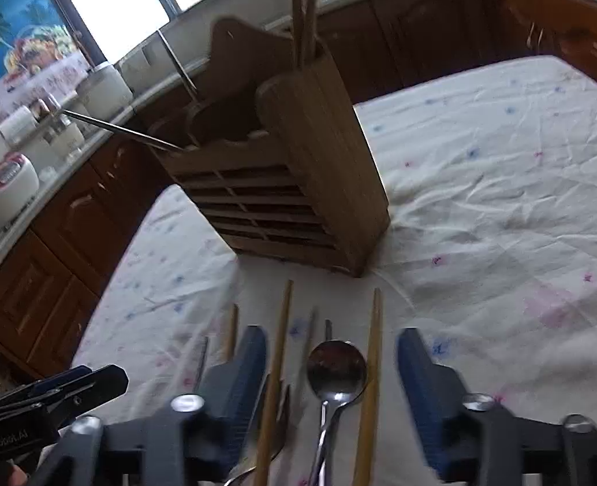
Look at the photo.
less depth (the steel spoon at pixel [336, 367] vs pixel [432, 392]): pixel [432, 392]
pixel [382, 73] compared to pixel [274, 188], nearer: pixel [274, 188]
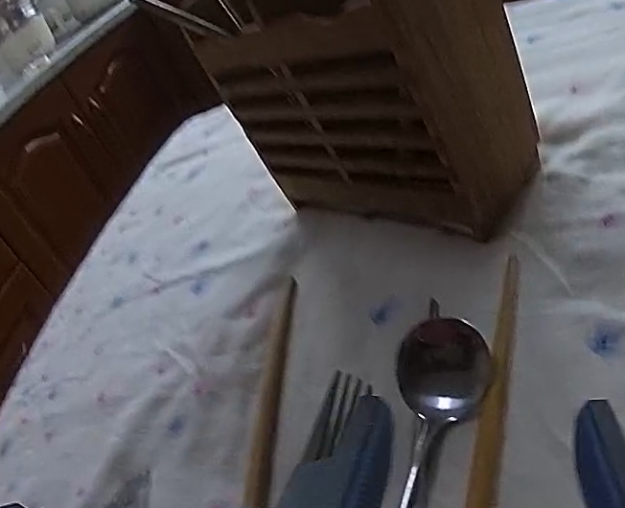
less depth (pixel [503, 135] vs pixel [321, 144]): pixel [503, 135]
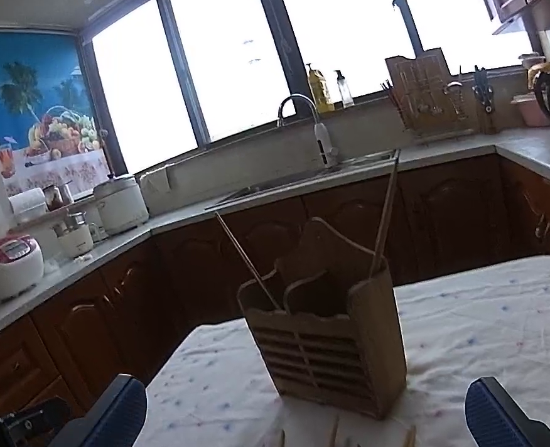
less depth (pixel [108, 211] vs the holder at pixel [327, 344]): holder at pixel [327, 344]
